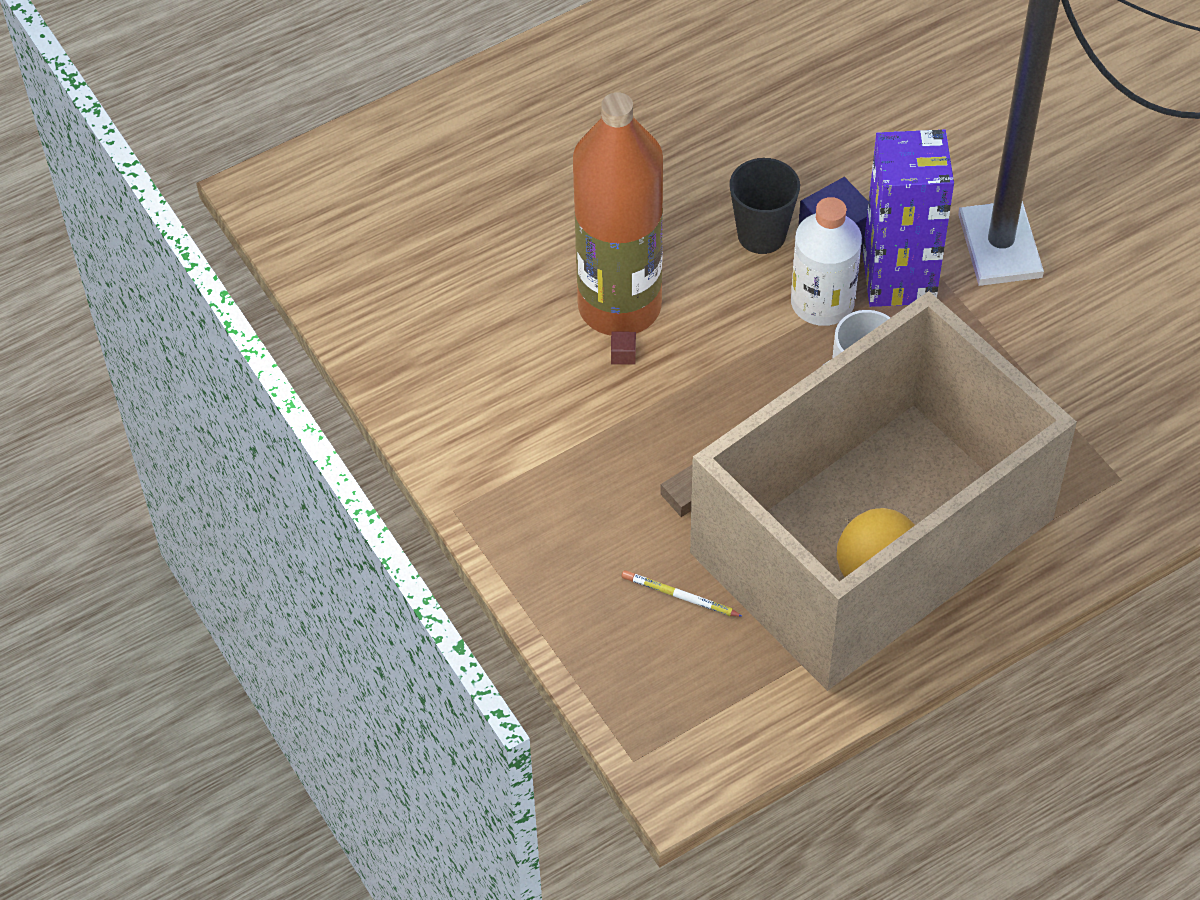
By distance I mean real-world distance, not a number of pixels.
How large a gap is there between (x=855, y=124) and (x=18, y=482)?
1.236m

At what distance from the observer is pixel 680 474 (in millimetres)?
2598

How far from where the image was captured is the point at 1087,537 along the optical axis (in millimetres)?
2574

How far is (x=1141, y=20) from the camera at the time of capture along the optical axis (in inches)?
116.35

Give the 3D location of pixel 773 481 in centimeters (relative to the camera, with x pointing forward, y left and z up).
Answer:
(255.4, -16.9, -3.1)

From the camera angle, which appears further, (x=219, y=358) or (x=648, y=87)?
(x=648, y=87)

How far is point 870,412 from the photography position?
102.34 inches

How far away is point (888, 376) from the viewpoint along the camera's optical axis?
257.0cm

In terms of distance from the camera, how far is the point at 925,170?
101.60 inches

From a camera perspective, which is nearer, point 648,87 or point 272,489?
point 272,489

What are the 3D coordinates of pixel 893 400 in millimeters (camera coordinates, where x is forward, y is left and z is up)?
(2618, -293, 49)

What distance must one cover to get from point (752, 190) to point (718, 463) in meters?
0.438

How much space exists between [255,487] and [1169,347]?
948mm

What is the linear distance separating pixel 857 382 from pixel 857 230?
0.198m

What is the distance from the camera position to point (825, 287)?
2668 millimetres

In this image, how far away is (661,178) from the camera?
8.392ft

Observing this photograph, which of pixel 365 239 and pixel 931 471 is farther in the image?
pixel 365 239
